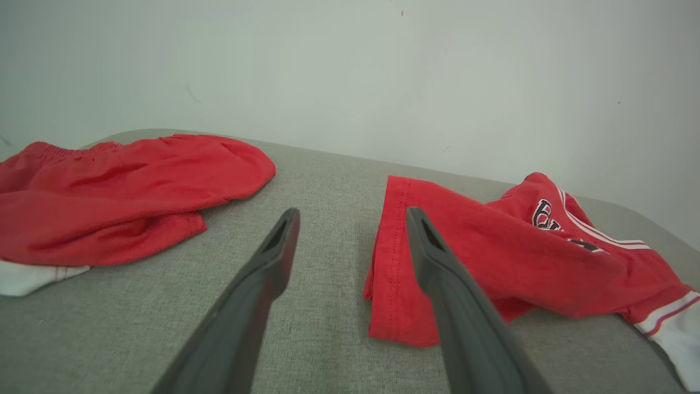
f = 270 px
1. What's the range from the camera to the spot at pixel (x=497, y=273)? Round it.
Somewhere near 19 cm.
2. how far between the spot at pixel (x=215, y=131) and the spot at pixel (x=214, y=91)
Round it.
About 8 cm apart.
3. For this image, determine the depth of the spot at pixel (x=64, y=68). Round it.
That's 49 cm.
4. Which is nearest the camera out of the spot at pixel (x=195, y=312) and the spot at pixel (x=215, y=131)?
I'd say the spot at pixel (x=195, y=312).
